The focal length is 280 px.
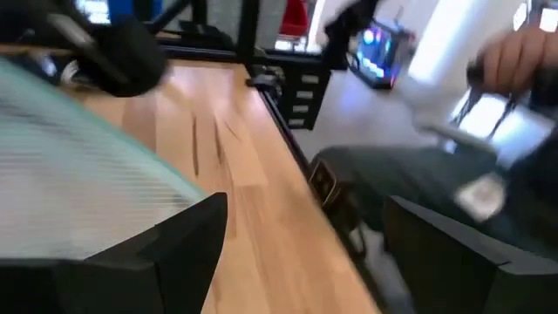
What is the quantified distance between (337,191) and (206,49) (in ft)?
1.615

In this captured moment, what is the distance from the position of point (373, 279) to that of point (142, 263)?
0.961 ft

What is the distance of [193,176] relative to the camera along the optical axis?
372mm

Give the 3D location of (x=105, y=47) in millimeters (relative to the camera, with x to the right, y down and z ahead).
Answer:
(-121, -77, 193)

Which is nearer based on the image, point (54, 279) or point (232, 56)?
point (54, 279)

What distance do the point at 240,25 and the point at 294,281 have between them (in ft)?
1.807

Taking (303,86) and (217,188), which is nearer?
(217,188)

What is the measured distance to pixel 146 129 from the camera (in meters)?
0.428

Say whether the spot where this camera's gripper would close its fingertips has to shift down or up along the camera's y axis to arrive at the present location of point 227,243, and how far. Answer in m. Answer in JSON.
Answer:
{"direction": "down", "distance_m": 0.071}

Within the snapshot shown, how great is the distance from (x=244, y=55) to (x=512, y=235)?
2.145 feet

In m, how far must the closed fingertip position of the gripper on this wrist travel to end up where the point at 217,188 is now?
0.271

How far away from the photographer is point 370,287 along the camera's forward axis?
29.1cm

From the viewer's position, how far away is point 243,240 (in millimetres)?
309

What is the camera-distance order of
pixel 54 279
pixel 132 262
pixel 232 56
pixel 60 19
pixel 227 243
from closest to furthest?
pixel 54 279 → pixel 132 262 → pixel 60 19 → pixel 227 243 → pixel 232 56

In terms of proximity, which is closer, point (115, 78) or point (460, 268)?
point (460, 268)

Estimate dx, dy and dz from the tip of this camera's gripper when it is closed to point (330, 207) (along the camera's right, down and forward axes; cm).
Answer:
(5.1, 4.1, 24.6)

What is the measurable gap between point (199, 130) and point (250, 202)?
0.557 ft

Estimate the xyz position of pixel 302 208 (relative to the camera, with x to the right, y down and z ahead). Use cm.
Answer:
(2.7, 6.3, 36.1)

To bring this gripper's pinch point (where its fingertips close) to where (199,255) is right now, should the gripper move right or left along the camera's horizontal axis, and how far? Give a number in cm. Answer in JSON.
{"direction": "left", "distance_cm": 3.3}

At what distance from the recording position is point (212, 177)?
0.377 metres

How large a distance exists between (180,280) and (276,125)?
449 mm

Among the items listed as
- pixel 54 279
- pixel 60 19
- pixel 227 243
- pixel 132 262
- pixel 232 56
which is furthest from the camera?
pixel 232 56

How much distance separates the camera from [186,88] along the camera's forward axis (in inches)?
21.65

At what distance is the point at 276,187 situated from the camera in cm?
38.4

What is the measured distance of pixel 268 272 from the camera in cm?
28.5

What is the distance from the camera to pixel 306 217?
0.351m

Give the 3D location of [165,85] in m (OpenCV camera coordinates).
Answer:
(-0.225, -0.144, 0.542)
